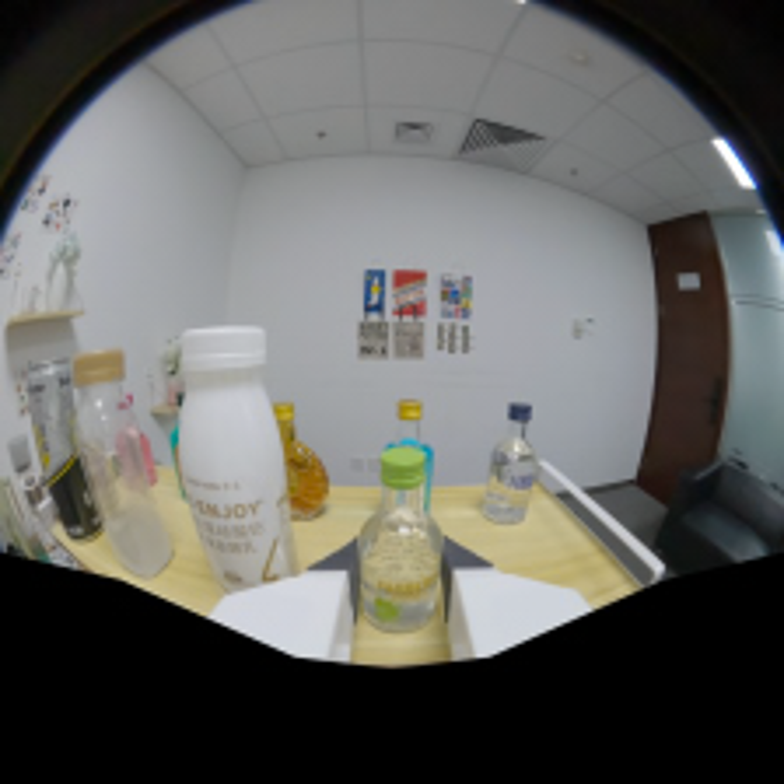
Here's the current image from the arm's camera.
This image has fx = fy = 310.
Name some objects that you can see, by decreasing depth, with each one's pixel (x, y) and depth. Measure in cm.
1. poster: [453, 337]; 190.3 cm
2. poster: [407, 337]; 189.4 cm
3. poster: [372, 337]; 188.4 cm
4. poster: [456, 292]; 185.6 cm
5. poster: [407, 285]; 183.8 cm
6. poster: [376, 278]; 182.3 cm
7. clear bottle with gold cap: [306, 474]; 22.4 cm
8. clear bottle with gold cap: [411, 411]; 21.7 cm
9. clear bottle with blue cap: [512, 470]; 21.5 cm
10. white plastic bottle: [232, 467]; 10.6 cm

